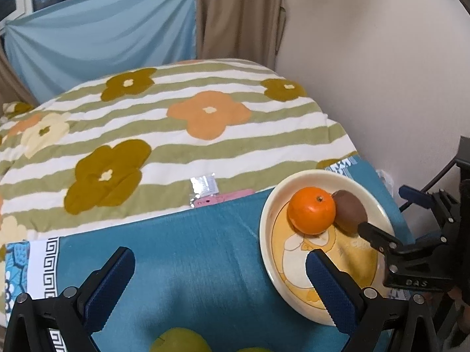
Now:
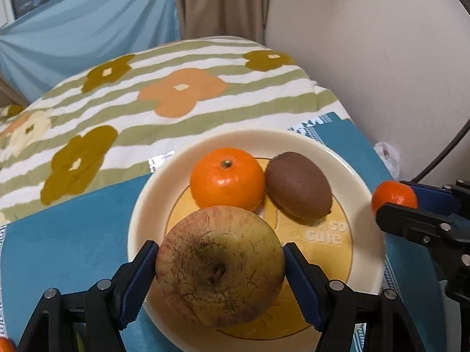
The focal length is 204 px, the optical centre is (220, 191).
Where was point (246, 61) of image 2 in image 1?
[265, 89]
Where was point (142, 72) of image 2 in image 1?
[166, 88]
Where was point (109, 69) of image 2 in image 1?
[131, 80]
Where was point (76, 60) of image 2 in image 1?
[90, 65]
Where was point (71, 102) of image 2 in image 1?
[90, 109]
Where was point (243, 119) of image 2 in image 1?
[270, 147]
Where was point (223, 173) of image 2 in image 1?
[319, 205]
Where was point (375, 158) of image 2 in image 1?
[386, 191]
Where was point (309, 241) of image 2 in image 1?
[353, 247]
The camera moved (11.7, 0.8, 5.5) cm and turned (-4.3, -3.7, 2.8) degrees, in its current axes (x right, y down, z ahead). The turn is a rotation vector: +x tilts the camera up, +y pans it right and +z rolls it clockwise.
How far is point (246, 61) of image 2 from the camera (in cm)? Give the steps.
Match in image 1: (265, 89)
Lens distortion: too large to triangulate
Estimated depth ≈ 69.7 cm
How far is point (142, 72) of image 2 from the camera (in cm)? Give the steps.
Match in image 1: (166, 88)
Lens distortion: too large to triangulate
Estimated depth ≈ 67.8 cm
